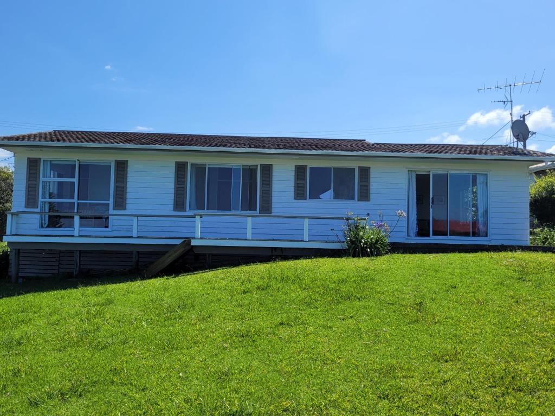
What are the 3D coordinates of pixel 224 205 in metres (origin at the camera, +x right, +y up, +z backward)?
(-1.58, 0.09, -13.66)

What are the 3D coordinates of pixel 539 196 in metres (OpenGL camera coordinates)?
(11.54, 0.49, -20.19)

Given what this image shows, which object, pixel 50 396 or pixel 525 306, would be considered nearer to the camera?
pixel 50 396

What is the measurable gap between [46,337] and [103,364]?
5.21 ft

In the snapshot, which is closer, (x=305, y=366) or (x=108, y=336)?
(x=305, y=366)

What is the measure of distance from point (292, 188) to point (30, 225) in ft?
25.0

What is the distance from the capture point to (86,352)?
5996mm

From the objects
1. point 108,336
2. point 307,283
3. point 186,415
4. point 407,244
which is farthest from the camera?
point 407,244

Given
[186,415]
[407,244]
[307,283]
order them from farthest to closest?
[407,244], [307,283], [186,415]

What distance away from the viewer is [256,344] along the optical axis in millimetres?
5883

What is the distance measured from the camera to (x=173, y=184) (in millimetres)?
13508

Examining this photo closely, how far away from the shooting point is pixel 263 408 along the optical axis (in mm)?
4488

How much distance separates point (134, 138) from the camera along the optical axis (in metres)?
14.4

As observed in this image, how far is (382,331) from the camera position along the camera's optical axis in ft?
19.8

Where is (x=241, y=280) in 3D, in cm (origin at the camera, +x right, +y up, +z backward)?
(-67, -137, -867)

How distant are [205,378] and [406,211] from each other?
1001 cm

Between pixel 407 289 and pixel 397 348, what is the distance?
2.21 meters

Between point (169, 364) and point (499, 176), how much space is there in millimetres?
11770

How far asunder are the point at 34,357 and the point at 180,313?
2.05 metres

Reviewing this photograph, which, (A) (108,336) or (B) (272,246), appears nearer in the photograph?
(A) (108,336)

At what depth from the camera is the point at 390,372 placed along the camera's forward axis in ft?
16.4

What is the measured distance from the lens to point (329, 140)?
1591 centimetres

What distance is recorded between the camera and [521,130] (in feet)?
58.1
